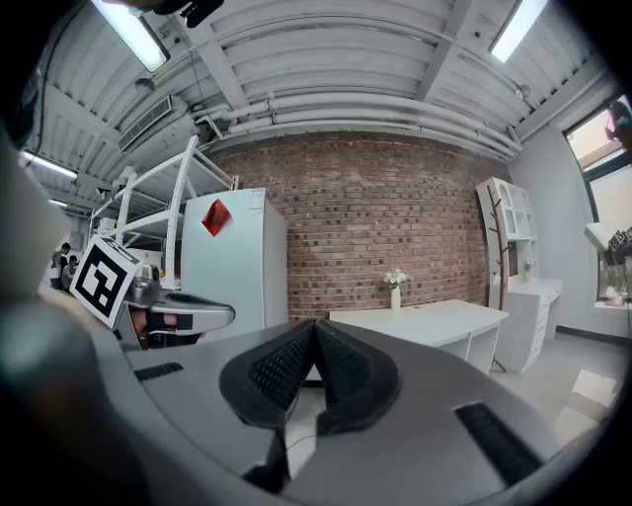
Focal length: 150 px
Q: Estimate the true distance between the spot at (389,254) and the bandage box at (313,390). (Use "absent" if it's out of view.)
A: absent
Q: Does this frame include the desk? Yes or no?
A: Yes.
